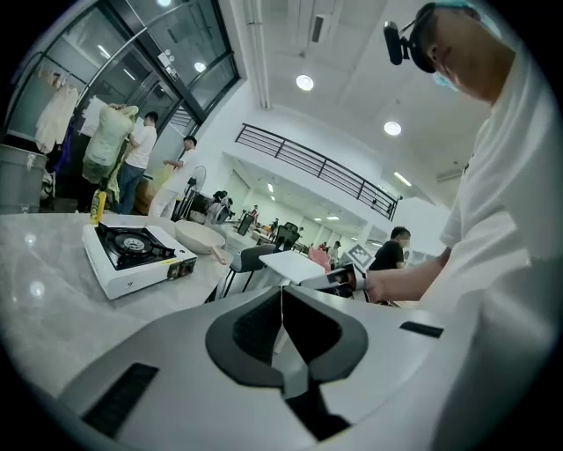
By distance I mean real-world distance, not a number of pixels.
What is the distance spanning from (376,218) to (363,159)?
2075 mm

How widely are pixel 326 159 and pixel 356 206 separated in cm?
174.9

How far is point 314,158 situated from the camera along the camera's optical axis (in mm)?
3822

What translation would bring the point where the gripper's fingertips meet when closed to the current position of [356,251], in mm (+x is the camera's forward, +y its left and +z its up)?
(202, -191, -19)

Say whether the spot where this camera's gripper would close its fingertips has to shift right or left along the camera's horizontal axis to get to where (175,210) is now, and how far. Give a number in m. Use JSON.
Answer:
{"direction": "left", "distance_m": 2.428}

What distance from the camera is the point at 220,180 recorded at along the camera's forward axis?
4.316m

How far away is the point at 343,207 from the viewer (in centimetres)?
382.0

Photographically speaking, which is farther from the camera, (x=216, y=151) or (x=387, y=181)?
(x=387, y=181)

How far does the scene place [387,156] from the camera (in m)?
3.736

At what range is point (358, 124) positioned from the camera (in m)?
3.327

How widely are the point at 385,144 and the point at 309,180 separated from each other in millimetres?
3098

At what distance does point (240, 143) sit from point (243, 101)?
4.443 ft

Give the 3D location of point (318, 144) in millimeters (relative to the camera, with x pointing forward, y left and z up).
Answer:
(3915, -1285, 2586)

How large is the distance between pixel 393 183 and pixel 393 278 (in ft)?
21.680

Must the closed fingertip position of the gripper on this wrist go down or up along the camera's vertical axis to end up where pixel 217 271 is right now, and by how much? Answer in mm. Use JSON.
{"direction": "down", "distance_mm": 174}

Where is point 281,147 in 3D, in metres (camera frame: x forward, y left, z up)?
(3.875, -0.066, 2.403)

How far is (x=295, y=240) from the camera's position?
9.075ft

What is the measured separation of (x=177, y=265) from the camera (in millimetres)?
358

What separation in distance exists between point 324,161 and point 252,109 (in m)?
3.193

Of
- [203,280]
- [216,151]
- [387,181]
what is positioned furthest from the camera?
[387,181]

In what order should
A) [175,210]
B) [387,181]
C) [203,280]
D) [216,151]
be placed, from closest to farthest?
[203,280]
[175,210]
[216,151]
[387,181]

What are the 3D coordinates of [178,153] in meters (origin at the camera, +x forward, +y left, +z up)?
(2.577, 2.501, 1.716)

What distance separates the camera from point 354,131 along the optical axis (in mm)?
3616

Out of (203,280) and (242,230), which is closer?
(203,280)

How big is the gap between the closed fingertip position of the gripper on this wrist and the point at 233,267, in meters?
1.403

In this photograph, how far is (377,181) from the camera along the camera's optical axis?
3.912 meters

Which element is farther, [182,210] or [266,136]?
[266,136]
